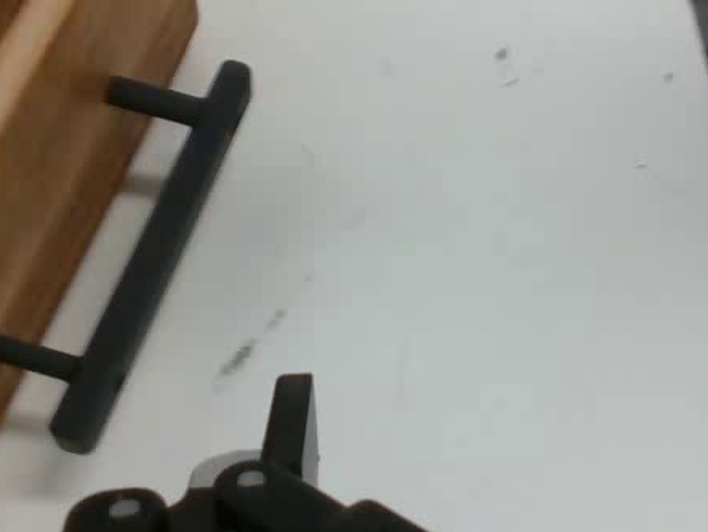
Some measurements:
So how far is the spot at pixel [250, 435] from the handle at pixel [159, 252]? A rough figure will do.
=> about 87 mm
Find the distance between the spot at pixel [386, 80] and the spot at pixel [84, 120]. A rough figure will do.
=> about 169 mm
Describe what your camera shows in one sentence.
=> A wooden object with a black bar handle sits at the left of a scuffed white surface, with part of a dark gripper at the bottom edge.
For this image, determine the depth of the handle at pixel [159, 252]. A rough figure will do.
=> about 369 mm
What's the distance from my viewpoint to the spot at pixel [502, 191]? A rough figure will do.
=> about 465 mm
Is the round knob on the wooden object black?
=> It's a bar handle, not a round knob; it is black.
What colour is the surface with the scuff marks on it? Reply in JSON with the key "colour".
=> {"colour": "white"}
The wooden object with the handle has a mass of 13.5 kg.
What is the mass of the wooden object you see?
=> 13.5 kg
